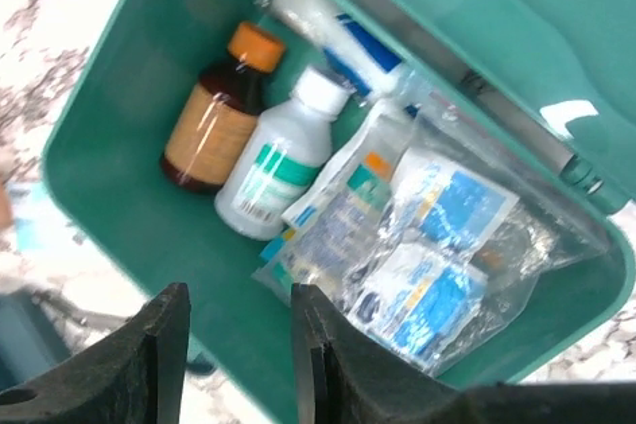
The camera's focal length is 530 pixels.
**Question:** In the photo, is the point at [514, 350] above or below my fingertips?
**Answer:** Below.

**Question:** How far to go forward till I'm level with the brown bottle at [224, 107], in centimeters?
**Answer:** 16.0 centimetres.

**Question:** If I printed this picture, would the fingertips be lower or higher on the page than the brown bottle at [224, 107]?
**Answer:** Lower.

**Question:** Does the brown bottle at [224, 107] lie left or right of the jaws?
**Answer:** Left.

